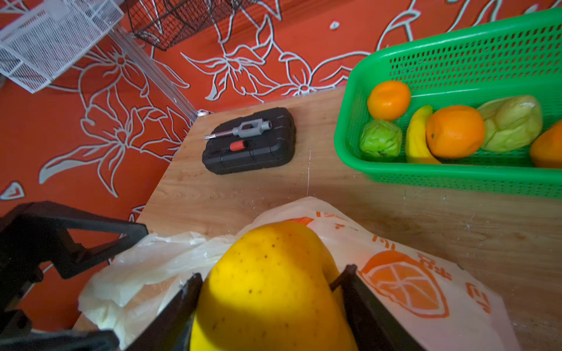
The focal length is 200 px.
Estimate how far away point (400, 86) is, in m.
0.371
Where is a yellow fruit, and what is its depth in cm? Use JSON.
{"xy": [268, 305], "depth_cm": 6.7}
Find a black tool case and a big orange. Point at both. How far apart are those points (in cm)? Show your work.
Black tool case: pixel (268, 151), depth ≈ 43.5 cm
Big orange: pixel (455, 132), depth ≈ 27.6 cm
Offset across the image ≈ 26.9 cm
Depth offset = 43.5 − 27.6 = 15.9 cm
Total distance = √(offset across the image² + depth offset²) = √(26.9² + 15.9²) = 31.2 cm
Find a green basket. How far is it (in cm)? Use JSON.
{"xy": [471, 66], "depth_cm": 34.2}
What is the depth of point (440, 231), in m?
0.280
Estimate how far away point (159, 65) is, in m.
0.701
